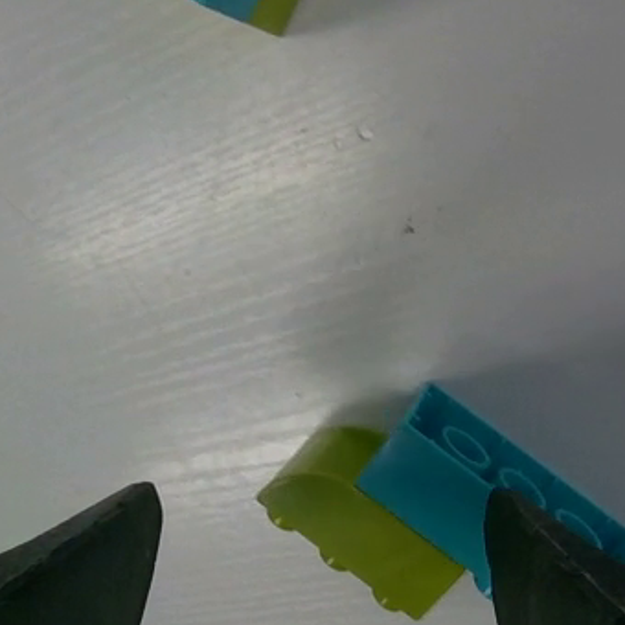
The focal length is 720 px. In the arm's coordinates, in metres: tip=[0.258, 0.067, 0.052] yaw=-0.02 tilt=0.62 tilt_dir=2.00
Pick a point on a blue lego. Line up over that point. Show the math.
Blue lego: pixel (434, 473)
Where the gripper would land: (338, 480)
Error right in the picture ~ 0.021 m
Error up in the picture ~ 0.003 m
Picture right, in the arm's axes = (cos(yaw), sin(yaw)) = (cos(-0.02), sin(-0.02)) = (1.000, -0.020)
Picture up, in the arm's axes = (-sin(yaw), cos(yaw)) = (0.020, 1.000)
Move = error right * picture right + error up * picture up = 0.021 * (1.000, -0.020) + 0.003 * (0.020, 1.000) = (0.021, 0.003) m
New position = tip + move = (0.258, 0.067) + (0.021, 0.003) = (0.279, 0.070) m
Distance to move = sqrt(0.021**2 + 0.003**2) = 0.021 m
Lined up already (within 0.02 m)? 0.021 >= 0.02, so no
